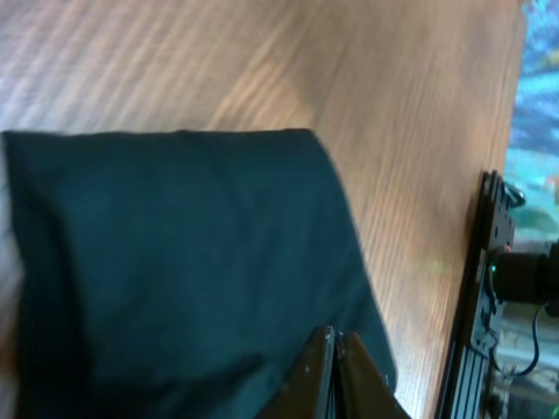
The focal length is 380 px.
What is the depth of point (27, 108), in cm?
19.1
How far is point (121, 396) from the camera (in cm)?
18.6
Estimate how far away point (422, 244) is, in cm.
42.7
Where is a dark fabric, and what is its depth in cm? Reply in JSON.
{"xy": [186, 234], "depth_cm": 21.2}
